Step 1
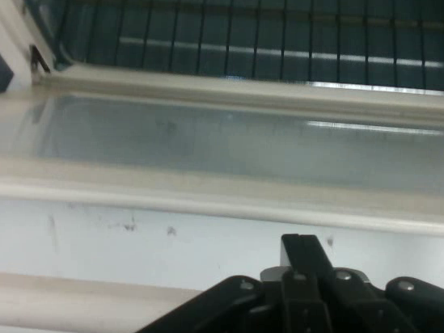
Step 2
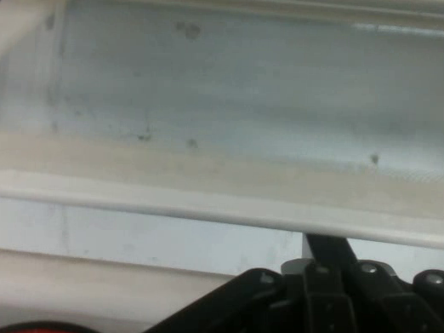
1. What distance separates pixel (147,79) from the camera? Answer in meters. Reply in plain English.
0.403 metres.
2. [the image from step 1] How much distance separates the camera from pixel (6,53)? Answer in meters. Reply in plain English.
Approximately 0.369 metres.
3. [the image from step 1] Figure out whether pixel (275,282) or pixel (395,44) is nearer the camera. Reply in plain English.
Pixel (275,282) is closest.
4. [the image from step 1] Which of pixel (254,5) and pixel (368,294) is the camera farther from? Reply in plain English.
That would be pixel (254,5).
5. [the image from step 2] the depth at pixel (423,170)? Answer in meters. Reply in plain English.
0.377 metres, roughly.
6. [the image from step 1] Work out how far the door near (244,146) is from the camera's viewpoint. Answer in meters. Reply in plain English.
Estimated at 0.440 metres.
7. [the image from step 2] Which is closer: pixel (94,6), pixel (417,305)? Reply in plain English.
That would be pixel (417,305).
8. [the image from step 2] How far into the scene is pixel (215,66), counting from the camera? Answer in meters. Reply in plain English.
Depth: 0.406 metres.
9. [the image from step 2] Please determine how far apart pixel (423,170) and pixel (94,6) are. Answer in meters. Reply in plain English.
The distance is about 0.283 metres.
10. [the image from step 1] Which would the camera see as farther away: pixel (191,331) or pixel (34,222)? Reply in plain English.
Farther: pixel (34,222)
